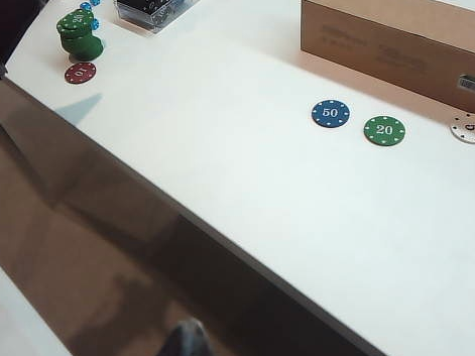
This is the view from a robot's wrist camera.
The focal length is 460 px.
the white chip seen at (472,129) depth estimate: 439 millimetres
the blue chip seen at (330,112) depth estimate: 477 millimetres
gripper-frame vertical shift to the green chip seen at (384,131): Down: 139 millimetres
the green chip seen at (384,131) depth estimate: 451 millimetres
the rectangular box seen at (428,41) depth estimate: 435 millimetres
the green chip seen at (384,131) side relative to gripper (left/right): Right
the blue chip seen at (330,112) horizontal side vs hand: Right
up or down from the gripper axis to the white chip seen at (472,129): Down
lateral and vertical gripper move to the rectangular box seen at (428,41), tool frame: Right: 187 millimetres; down: 59 millimetres
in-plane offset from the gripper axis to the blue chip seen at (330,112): Right: 104 millimetres; down: 135 millimetres
